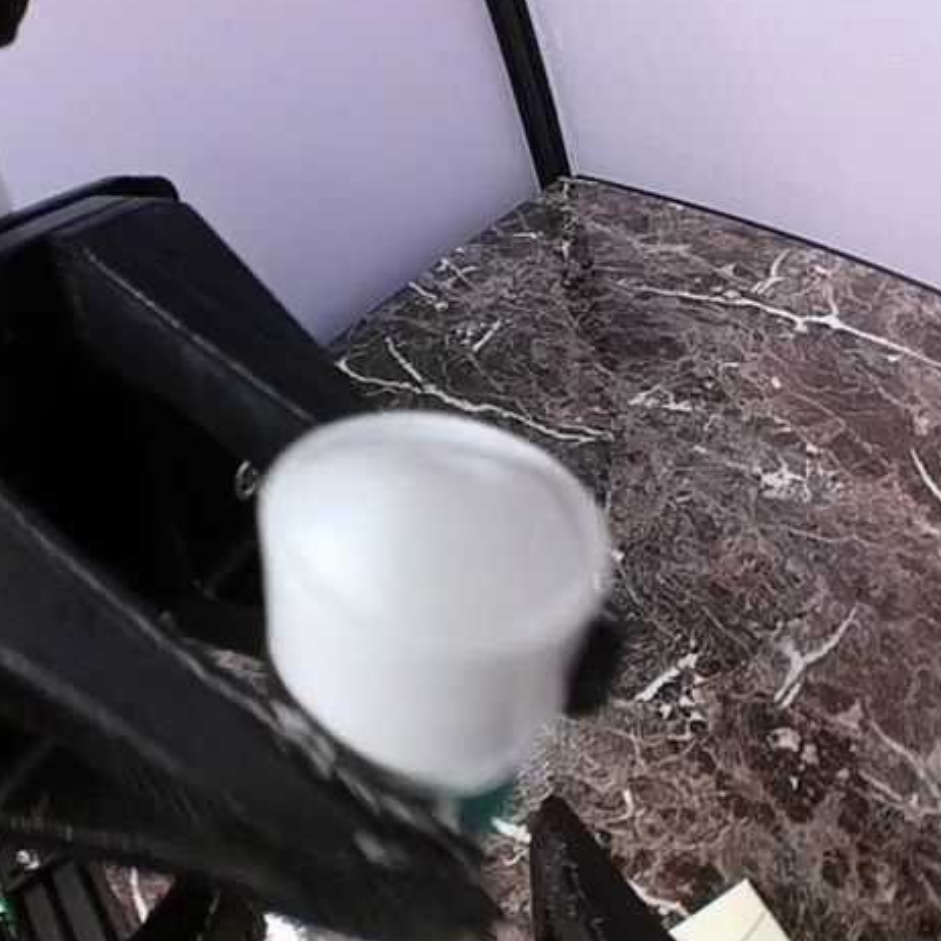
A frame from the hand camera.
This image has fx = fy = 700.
Question: Relative to the gripper's current aim, how far over and up or down is the small white cap located at (436, 550), in cm? Digits only. Positive means right and down.
Answer: (0.2, -6.6)

